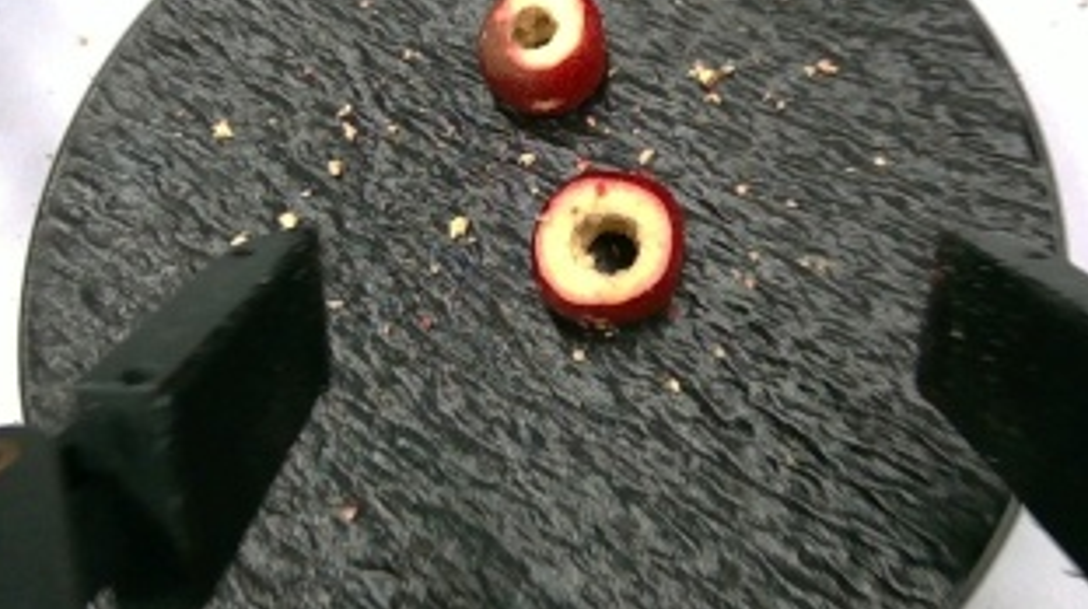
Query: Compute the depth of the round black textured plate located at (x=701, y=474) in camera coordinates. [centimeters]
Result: approx. 14.0 cm
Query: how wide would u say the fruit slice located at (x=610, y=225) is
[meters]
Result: approx. 0.028 m
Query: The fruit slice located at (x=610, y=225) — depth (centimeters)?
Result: approx. 14.6 cm
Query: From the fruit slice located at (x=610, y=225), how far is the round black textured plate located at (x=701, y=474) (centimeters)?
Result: approx. 4.9 cm
